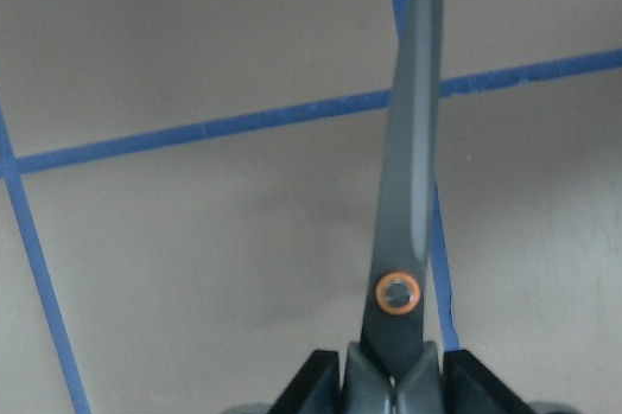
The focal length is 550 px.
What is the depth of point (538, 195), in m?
0.318
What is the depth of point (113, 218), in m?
0.329
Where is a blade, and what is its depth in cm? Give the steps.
Pixel: (392, 337)
Edges: (385, 154), (432, 158)
Apparent size = √((432 − 385)² + (158 − 154)²) = 47 px
True size ≈ 1.2 cm
Distance = focal length × true size / apparent size = 550 × 1.2 / 47 = 14.0 cm
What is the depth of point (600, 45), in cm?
30.3
